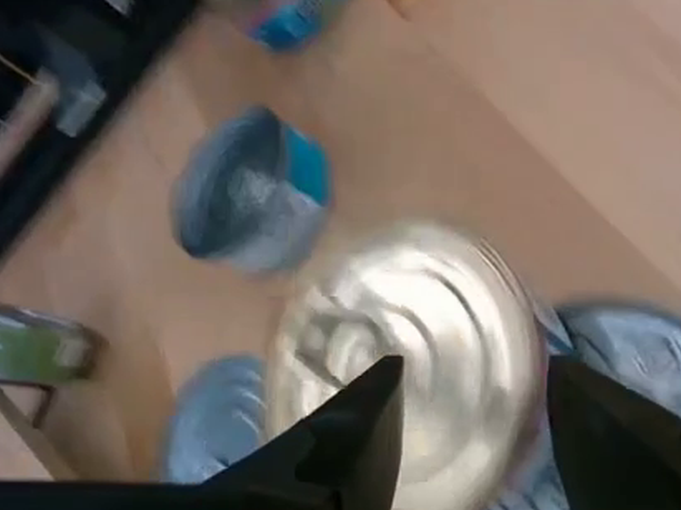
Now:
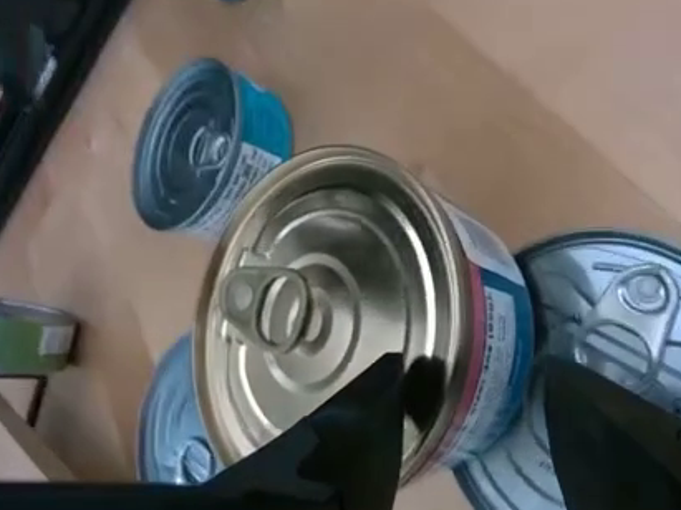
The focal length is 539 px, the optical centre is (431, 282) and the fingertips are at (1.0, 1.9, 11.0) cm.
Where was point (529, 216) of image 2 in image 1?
[558, 278]
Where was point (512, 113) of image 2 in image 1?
[544, 189]
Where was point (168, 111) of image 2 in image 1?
[216, 151]
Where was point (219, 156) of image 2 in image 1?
[260, 194]
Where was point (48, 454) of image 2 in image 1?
[57, 459]
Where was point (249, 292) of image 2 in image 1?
[321, 335]
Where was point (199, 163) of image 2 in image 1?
[241, 198]
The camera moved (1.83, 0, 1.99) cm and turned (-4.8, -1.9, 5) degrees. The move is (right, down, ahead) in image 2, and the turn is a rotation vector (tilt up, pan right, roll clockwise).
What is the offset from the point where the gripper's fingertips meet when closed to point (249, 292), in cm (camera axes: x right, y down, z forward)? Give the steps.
In image 1: (321, 335)
Lens distortion: small
With the camera's turn undone = (321, 335) rotated by (4.8, 1.9, -5) degrees = (343, 298)
Shift in x = 343 − 249 = 94 px
Pixels from centre = 343 − 431 = -88 px
Depth = (focal length × move right − pixels from centre × move ahead) ÷ shift = (539 × 1.83 − (-88) × 1.99) ÷ 94 = (986.37 − (-175.12)) ÷ 94 = 1161.49 ÷ 94 = 12.4 cm
Right of the camera = (x − centre x) × depth ÷ focal length = (249 − 431) × 12.4 ÷ 539 = -4.2 cm
Down from the camera = (y − centre y) × depth ÷ focal length = (292 − 282) × 12.4 ÷ 539 = 0.2 cm
Offset = (right, down, depth) − fingertips = (-4.2, 0.2, 12.4) − (1.0, 1.9, 11.0) = (-5.2, -1.7, 1.4) cm
Between the fingers? no
